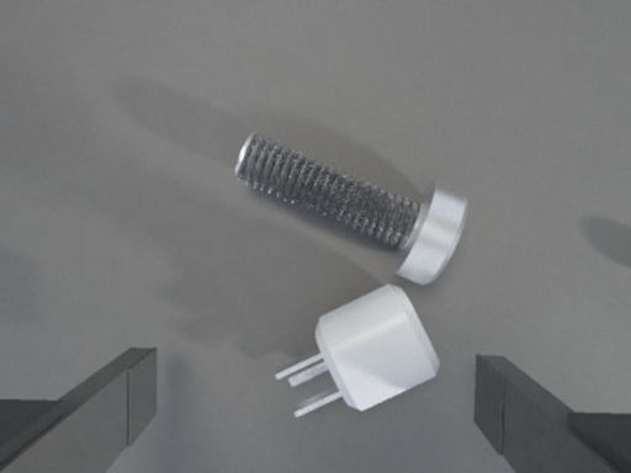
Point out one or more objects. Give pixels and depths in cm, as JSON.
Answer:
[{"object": "bolt", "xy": [381, 212], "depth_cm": 14.9}, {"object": "plug", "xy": [366, 351], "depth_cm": 14.4}]

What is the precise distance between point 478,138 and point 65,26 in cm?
14.3

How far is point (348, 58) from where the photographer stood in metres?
0.167

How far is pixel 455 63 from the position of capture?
0.545 ft

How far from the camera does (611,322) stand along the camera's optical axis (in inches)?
6.64

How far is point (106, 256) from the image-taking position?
0.570 feet

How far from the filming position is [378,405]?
0.568 feet

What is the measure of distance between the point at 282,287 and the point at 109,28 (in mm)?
104

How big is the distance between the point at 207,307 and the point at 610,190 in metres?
0.140

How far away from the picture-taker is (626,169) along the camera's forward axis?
166 millimetres

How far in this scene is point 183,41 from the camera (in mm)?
169

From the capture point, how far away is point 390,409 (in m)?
0.173

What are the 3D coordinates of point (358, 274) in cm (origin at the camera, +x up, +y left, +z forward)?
(-1.3, -1.4, 17.1)

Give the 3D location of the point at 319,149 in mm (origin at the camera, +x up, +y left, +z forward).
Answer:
(29, -1, 169)

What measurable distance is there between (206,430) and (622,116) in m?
0.174
